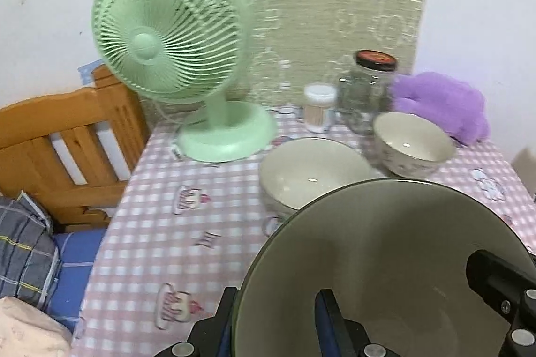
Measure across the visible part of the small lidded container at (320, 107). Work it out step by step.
Physical span ≈ 5.1 cm
Edge pixels: (303, 108), (334, 108)
Span in pixels = 334 - 303 = 31 px
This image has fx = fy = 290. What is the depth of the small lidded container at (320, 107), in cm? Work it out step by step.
Distance from the camera = focal length · physical span / span in pixels = 290 · 5.1 / 31 = 47.7 cm
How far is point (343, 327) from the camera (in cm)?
8.7
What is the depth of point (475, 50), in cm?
41.2
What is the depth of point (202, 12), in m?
0.225
